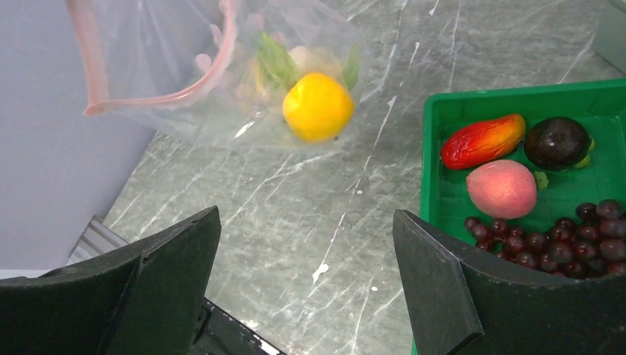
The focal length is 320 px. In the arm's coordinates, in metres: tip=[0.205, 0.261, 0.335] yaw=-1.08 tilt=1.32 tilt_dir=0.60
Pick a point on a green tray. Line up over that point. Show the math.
Green tray: at (587, 101)
Spot straight below the gripper: (411, 284)
Error right in the picture: about 0.241 m
Error up in the picture: about 0.201 m
Picture right, in the arm's axes = (cos(yaw), sin(yaw)) = (cos(-1.08), sin(-1.08)) = (0.471, -0.882)
Picture up, in the arm's axes = (-sin(yaw), cos(yaw)) = (0.882, 0.471)
Move = error right * picture right + error up * picture up = 0.241 * (0.471, -0.882) + 0.201 * (0.882, 0.471) = (0.291, -0.118) m
New position = tip + move = (0.205, 0.261) + (0.291, -0.118) = (0.496, 0.143) m
Length of the move = sqrt(0.291^2 + (-0.118)^2) = 0.314 m
Lined up already (within 0.02 m)? 0.314 >= 0.02, so no
